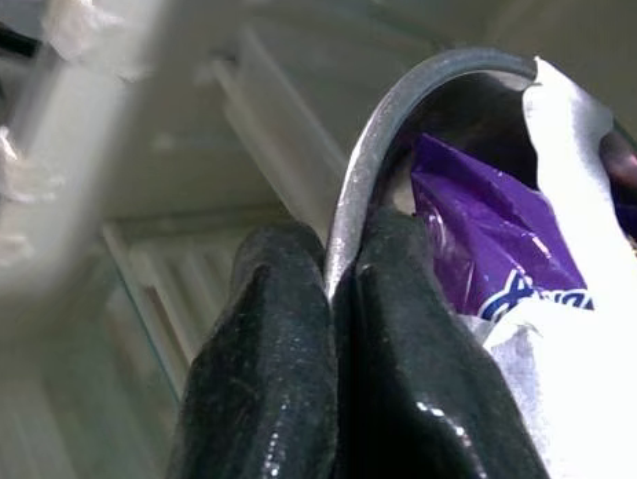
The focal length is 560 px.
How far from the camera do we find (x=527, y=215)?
12.1 cm

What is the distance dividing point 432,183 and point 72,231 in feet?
1.205

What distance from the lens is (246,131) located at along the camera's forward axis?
0.312m

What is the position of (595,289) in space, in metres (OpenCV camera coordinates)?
(0.058, 0.010, 0.122)

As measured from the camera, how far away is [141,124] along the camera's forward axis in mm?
355

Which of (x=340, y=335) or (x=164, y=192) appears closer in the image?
(x=340, y=335)

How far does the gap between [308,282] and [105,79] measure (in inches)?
11.20

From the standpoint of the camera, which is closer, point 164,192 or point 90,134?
point 90,134

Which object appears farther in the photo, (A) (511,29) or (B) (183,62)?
(A) (511,29)

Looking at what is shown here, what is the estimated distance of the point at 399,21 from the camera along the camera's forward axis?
39.9cm

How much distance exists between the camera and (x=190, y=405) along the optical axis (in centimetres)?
6.1

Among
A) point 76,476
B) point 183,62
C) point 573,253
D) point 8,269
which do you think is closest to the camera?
point 573,253

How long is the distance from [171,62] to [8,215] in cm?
16.1

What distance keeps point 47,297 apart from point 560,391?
1.565 feet

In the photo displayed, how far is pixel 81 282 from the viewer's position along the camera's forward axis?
1.524 feet

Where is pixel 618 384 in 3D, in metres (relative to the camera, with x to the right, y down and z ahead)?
(0.056, 0.027, 0.109)

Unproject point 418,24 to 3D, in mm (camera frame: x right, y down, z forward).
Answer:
(75, -162, 415)

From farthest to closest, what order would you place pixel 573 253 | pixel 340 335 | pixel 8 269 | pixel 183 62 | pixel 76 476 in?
pixel 76 476 > pixel 8 269 > pixel 183 62 > pixel 573 253 > pixel 340 335

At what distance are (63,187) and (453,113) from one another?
312 millimetres

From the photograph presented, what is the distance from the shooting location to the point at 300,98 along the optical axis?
0.933 ft

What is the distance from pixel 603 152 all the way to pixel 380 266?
11.7cm

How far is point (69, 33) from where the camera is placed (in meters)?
0.275

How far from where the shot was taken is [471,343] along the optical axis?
66 millimetres
